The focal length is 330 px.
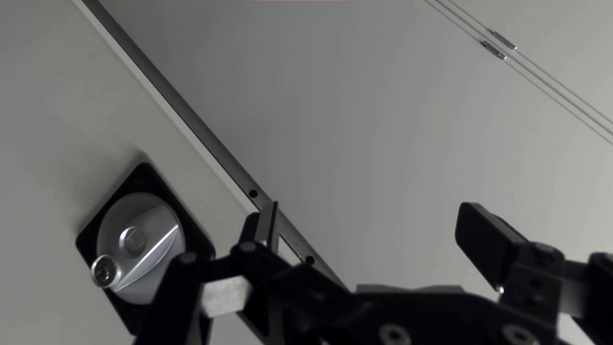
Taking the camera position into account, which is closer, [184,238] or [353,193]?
[184,238]

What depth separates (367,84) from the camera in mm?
673

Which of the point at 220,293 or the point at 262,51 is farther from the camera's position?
the point at 262,51

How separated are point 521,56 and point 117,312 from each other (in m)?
0.877

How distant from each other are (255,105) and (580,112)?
26.40 inches

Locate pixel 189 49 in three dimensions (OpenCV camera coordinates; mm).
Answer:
(-226, -249, 663)

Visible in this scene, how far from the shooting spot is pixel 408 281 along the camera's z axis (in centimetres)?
51.7

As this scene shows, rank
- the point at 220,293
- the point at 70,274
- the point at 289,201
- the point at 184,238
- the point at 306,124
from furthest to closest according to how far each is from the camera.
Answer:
the point at 306,124 > the point at 289,201 > the point at 70,274 > the point at 184,238 > the point at 220,293

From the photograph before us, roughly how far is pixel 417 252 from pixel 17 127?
526 millimetres

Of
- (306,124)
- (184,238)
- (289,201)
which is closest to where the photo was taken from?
(184,238)

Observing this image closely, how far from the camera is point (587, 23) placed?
78.4 centimetres

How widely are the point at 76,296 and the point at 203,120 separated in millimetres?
410

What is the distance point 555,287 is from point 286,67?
2.096 ft

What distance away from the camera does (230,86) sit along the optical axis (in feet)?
2.088

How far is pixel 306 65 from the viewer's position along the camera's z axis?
67.7cm

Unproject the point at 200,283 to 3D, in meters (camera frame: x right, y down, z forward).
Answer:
(-0.030, 0.033, 0.097)

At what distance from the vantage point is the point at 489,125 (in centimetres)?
66.2

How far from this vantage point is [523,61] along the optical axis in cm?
73.1

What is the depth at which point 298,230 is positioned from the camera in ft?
1.752

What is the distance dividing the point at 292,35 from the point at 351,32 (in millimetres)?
133

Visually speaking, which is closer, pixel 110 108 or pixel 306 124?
pixel 110 108

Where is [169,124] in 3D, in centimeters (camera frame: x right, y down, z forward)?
(-9.2, -3.3, 22.9)

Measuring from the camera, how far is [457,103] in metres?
0.678
